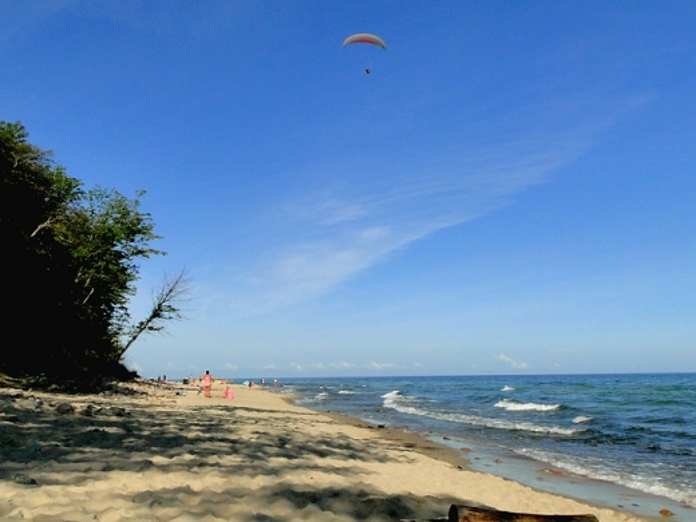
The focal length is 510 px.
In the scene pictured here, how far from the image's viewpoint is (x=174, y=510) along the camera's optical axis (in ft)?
15.6

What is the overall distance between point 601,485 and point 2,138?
2558 centimetres

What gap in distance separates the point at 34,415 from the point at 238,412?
10587mm

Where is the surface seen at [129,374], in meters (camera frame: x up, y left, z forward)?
(-9.41, 18.14, 42.55)

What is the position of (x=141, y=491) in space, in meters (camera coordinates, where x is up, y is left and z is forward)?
(-2.39, 2.14, 5.29)

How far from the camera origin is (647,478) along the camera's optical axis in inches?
496

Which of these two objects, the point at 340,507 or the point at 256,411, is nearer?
the point at 340,507

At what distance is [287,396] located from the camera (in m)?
49.6

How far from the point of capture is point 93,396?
19.0m

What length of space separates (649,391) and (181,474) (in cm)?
6090

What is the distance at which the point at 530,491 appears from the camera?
32.0ft

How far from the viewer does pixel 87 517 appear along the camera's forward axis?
4.31m

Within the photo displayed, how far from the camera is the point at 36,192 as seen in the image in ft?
77.9

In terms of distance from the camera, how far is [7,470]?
220 inches

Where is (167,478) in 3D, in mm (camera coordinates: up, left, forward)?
(-2580, 2132, 6053)

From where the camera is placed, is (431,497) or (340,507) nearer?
(340,507)

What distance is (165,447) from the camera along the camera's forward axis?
812 centimetres

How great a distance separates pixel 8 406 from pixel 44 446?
13.1 ft

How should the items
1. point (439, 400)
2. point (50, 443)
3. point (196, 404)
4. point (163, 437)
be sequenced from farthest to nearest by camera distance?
point (439, 400)
point (196, 404)
point (163, 437)
point (50, 443)

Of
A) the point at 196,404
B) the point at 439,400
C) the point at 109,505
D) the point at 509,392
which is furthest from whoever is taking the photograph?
the point at 509,392

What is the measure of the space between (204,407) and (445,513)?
54.6ft

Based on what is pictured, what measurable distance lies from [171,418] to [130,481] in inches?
314

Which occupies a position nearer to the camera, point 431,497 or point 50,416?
point 431,497
